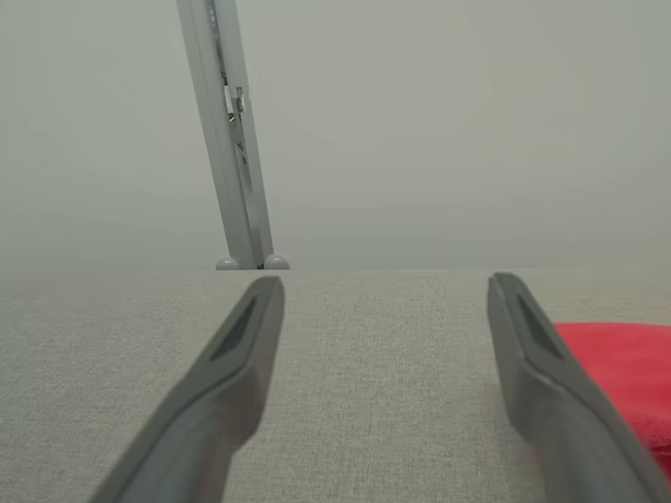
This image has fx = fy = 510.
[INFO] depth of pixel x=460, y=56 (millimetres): 640
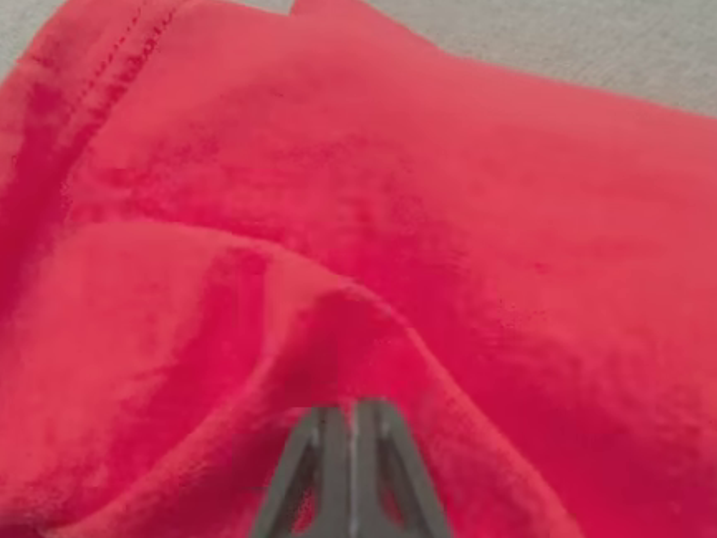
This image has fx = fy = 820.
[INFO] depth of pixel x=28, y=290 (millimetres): 127
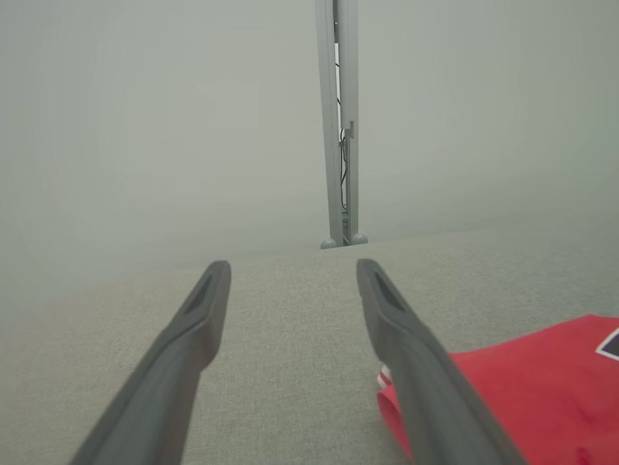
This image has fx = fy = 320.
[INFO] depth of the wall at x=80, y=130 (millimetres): 614
